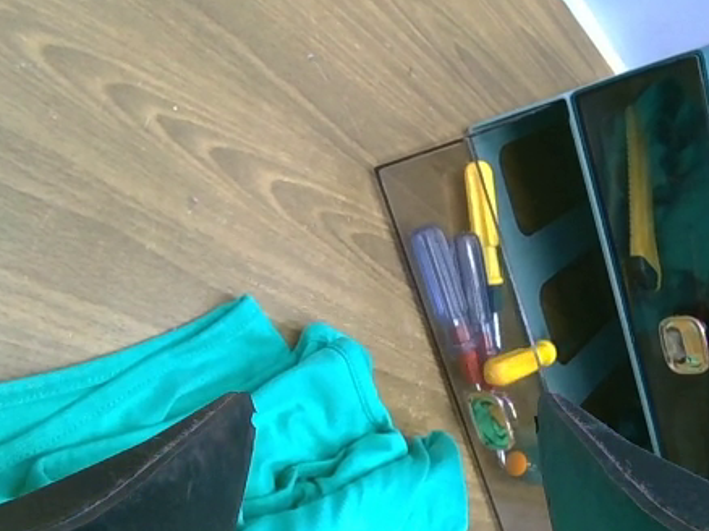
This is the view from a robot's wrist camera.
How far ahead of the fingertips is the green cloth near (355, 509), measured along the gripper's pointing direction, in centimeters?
Estimated 3.8 centimeters.
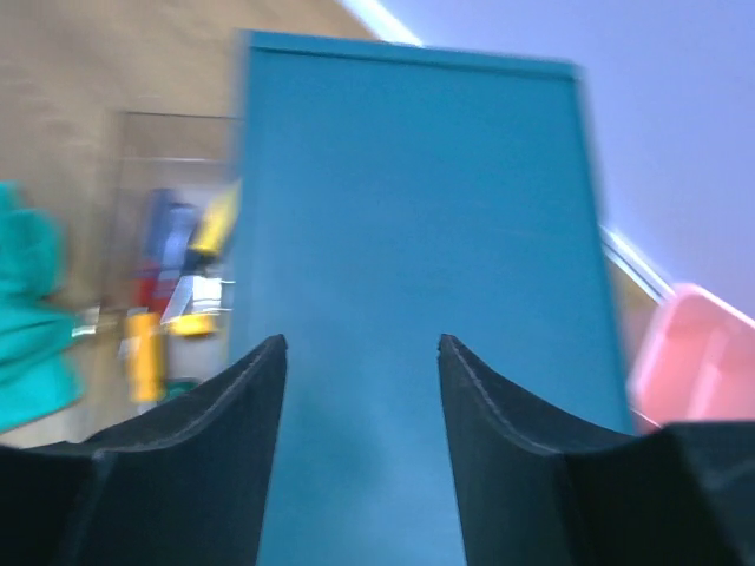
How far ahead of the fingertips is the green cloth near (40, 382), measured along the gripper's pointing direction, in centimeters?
Estimated 9.0 centimeters.
